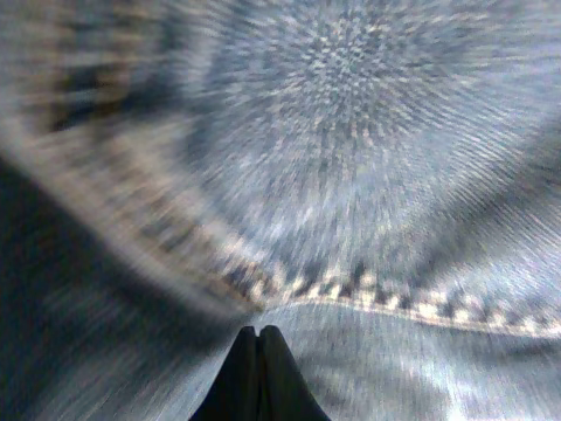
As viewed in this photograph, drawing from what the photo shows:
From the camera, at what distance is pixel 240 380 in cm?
6.6

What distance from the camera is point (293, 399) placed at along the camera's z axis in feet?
0.197

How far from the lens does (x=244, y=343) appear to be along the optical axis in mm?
81

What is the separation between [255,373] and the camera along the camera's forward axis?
2.73 inches

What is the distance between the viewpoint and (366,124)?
0.109 m

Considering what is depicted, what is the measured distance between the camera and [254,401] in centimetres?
6.4
